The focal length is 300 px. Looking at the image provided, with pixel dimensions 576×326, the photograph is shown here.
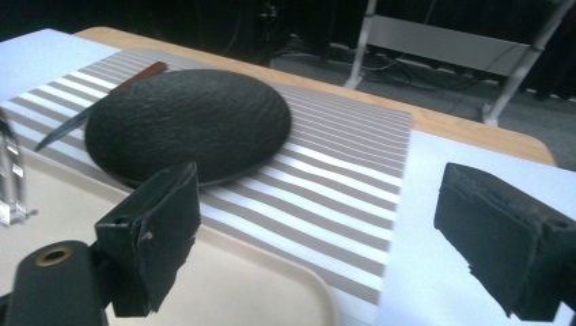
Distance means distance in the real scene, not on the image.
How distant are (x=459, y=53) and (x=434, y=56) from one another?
0.115 m

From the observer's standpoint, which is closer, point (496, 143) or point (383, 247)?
point (383, 247)

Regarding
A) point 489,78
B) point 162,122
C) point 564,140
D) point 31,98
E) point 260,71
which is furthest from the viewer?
point 489,78

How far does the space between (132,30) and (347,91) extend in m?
1.268

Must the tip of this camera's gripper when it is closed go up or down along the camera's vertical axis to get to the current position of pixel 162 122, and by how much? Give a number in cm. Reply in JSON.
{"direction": "up", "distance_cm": 5.0}

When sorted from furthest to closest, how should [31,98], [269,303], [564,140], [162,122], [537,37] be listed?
[564,140] > [537,37] > [31,98] > [162,122] > [269,303]

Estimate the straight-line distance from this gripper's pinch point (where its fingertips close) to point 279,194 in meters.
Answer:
0.162

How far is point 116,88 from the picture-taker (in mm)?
367

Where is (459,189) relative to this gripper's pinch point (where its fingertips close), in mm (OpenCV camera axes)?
(37, 1, -34)

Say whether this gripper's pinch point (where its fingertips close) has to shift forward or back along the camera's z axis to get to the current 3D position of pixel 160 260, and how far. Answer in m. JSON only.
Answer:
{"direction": "back", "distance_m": 0.042}

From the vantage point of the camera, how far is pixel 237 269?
0.215m

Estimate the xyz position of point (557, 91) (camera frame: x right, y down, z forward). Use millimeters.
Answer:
(1595, -419, 1733)

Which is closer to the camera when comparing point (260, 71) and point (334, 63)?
point (260, 71)

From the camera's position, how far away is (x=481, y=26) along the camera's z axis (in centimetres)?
162.0

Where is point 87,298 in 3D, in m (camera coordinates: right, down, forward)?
(-0.033, 0.022, 0.048)

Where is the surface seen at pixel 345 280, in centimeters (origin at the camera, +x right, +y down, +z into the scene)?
(4.3, 8.7, 21.7)

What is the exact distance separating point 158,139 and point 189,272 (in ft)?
0.502

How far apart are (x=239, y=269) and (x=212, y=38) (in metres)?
1.439

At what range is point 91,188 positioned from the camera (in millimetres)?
252

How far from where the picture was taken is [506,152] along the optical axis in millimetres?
372

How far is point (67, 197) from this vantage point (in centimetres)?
24.9

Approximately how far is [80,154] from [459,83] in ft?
6.733

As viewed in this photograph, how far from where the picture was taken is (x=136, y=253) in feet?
0.202

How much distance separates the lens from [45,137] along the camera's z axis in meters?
0.306

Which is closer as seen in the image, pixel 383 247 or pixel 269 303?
pixel 269 303

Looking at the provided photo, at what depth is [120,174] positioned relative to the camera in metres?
0.249

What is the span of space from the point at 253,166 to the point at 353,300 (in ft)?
0.441
